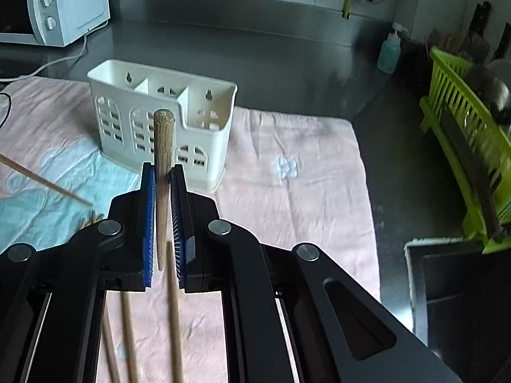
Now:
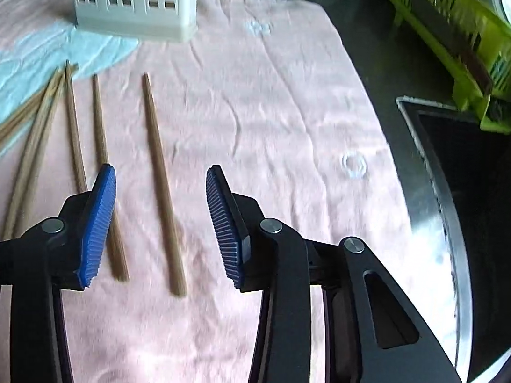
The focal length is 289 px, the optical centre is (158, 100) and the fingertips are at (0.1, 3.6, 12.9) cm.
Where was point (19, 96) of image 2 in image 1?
[47, 243]
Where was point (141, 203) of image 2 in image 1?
[159, 373]
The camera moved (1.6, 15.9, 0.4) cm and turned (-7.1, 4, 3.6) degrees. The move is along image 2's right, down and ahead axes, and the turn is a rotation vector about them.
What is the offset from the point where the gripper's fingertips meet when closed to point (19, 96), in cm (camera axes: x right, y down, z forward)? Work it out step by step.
Same point in image 1: (47, 243)
Lens distortion: too large to triangulate
Depth: about 32.3 cm
Right of the camera: about -17.0 cm
Down from the camera: about -0.5 cm
Offset = (right, down, depth) - fingertips = (-17.0, -0.5, 32.3) - (0.1, 3.6, 12.9) = (-17.1, -4.1, 19.4) cm
Would the fingertips close on that exact spot? no
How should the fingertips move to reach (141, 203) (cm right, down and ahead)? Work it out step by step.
Same point in image 1: (159, 373)
Lens distortion: too large to triangulate
Depth: about 21.3 cm
Right of the camera: about -1.3 cm
Down from the camera: about 8.0 cm
Offset = (right, down, depth) - fingertips = (-1.3, 8.0, 21.3) - (0.1, 3.6, 12.9) = (-1.4, 4.4, 8.4) cm
Would the fingertips close on that exact spot? no
